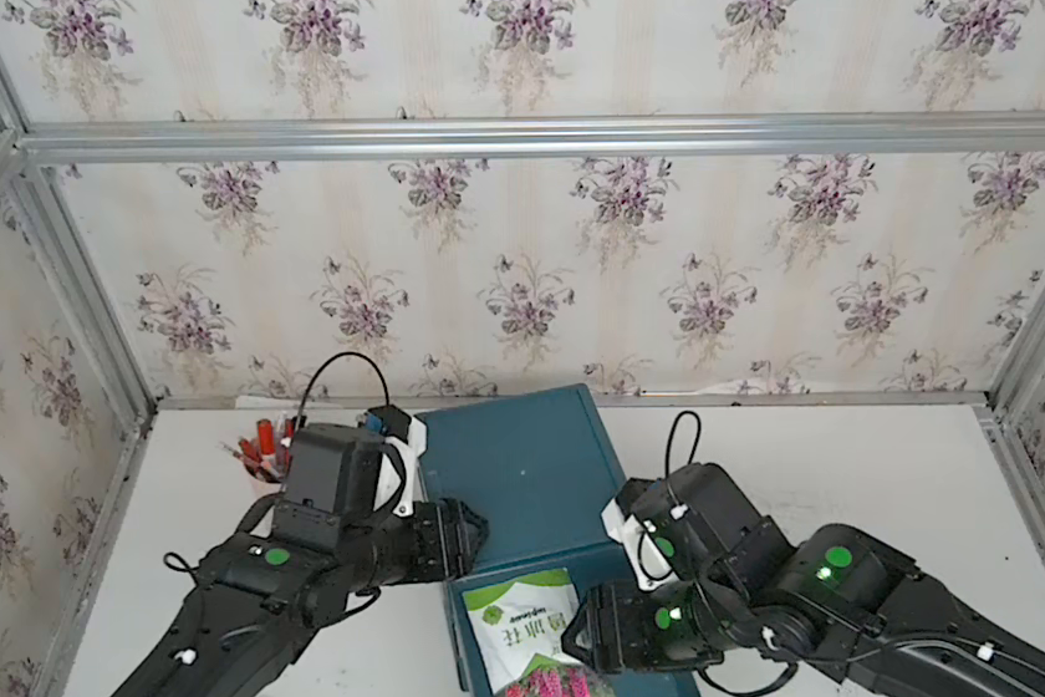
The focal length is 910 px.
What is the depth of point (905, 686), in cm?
50.1
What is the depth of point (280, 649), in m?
0.56
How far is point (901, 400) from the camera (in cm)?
126.2
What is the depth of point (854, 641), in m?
0.50
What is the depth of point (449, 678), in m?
0.82
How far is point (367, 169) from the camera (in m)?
1.02
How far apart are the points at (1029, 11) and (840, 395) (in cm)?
50.4
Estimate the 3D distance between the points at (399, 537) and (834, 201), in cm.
68.6
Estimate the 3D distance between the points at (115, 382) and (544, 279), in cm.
58.0
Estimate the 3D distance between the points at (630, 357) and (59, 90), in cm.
72.0
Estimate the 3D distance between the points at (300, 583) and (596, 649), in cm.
22.4
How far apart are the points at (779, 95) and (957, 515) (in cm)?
54.0
